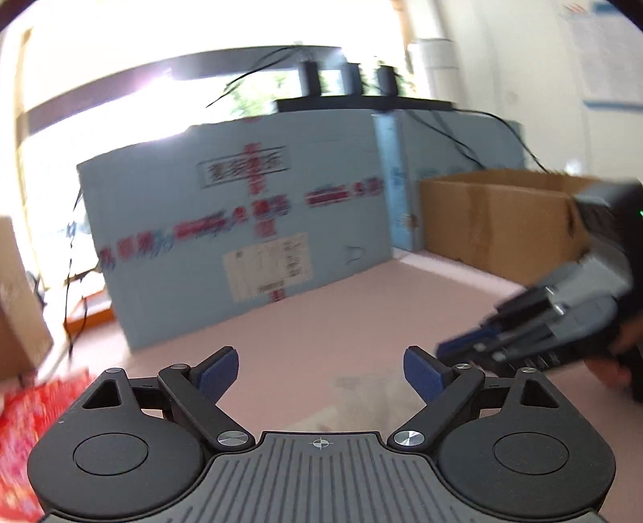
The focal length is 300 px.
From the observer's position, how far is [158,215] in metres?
0.345

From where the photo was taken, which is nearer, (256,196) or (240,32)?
(256,196)

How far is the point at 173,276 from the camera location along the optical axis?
37.2cm

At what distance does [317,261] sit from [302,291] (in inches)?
2.08

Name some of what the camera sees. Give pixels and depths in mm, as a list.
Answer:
- bag [354,398]: 238 mm
- pink table [322,313]: 395 mm

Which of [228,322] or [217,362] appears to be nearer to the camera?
[217,362]

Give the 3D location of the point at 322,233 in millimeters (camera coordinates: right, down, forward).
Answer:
(1, -70, 465)

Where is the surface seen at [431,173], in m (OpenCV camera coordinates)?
(0.212, -0.203, 0.534)

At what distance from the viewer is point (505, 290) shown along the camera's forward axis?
0.355m

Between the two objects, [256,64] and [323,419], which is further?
[256,64]

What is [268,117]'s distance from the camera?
1.251ft

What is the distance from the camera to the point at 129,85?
237.5 centimetres

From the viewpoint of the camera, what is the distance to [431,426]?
2.46 inches

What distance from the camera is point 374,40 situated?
248.1cm

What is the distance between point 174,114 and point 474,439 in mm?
3753

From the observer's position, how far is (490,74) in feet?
5.078

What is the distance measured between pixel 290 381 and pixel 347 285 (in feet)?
0.736

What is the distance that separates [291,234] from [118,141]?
341.6 cm
